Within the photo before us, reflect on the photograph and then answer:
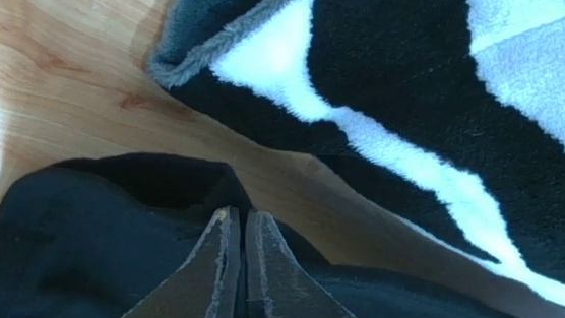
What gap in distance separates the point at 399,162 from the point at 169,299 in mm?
149

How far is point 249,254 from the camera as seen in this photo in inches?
4.45

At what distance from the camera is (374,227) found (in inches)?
13.33

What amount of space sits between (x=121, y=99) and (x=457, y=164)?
117 mm

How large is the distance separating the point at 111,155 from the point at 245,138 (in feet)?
0.190

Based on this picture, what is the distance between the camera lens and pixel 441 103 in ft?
0.722

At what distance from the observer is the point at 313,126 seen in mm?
235

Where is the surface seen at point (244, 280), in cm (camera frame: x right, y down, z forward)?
(-0.6, 1.9, 10.1)

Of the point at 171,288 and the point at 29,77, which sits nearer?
the point at 171,288

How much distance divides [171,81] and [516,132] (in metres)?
0.113

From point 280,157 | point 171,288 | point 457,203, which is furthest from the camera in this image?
point 280,157

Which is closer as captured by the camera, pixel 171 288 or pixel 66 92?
pixel 171 288

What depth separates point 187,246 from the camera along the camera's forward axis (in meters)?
0.230

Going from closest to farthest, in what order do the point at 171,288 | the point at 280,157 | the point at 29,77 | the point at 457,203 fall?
the point at 171,288 < the point at 29,77 < the point at 457,203 < the point at 280,157

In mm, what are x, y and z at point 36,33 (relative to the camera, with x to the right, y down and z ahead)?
(-78, -40, 204)

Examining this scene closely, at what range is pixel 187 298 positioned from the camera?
0.303 feet

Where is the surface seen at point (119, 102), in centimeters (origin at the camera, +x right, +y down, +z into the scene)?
(-5.8, -2.0, 23.0)

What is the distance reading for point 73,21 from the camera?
21.0 centimetres

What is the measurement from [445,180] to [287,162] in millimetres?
82

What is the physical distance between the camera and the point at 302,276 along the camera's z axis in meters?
0.103

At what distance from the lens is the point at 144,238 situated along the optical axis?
0.744 feet

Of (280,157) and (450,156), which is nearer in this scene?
(450,156)

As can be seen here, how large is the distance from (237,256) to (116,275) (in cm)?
13.3
